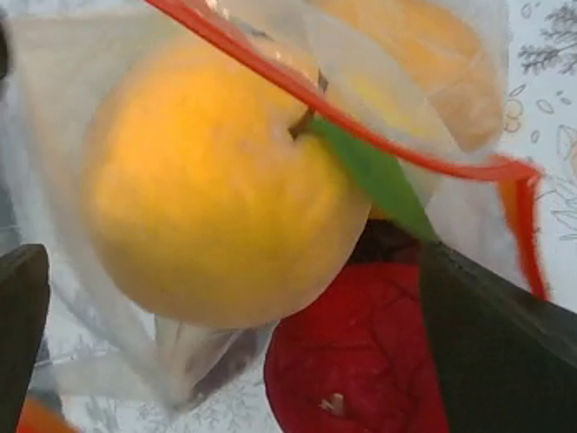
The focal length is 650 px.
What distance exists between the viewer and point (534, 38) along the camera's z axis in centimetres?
32.2

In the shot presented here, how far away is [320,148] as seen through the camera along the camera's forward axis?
150mm

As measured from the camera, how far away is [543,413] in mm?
93

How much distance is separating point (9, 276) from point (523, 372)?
9.0 centimetres

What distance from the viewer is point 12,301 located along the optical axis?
0.399ft

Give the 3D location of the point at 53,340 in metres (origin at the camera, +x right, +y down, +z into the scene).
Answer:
(-0.145, 0.077, 0.398)

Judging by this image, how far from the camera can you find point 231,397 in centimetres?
35.8

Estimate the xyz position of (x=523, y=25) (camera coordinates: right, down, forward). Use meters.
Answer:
(0.116, -0.095, 0.325)

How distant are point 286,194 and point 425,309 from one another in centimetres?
4.0

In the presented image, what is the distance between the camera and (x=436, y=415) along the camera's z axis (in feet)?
0.582

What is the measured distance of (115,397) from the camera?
1.258ft

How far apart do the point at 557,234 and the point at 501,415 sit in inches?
8.74

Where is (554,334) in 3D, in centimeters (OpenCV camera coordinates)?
(3.7, 1.6, 9.6)

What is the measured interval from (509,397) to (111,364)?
0.318m

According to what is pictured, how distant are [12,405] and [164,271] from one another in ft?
0.139

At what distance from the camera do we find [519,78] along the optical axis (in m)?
0.323

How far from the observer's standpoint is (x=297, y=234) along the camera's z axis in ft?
0.489
